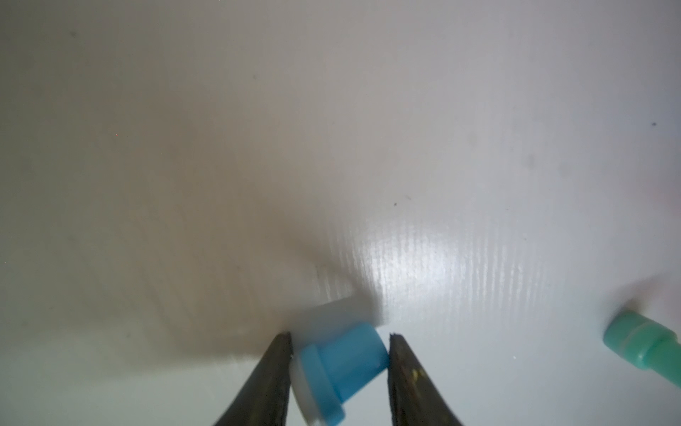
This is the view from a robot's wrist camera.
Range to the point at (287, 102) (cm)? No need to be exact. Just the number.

7

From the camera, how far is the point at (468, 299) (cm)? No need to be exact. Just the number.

11

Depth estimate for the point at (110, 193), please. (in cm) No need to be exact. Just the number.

7

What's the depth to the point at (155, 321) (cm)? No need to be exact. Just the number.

8

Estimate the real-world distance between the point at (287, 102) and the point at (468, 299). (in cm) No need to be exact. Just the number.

11

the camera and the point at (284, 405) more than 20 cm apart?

no

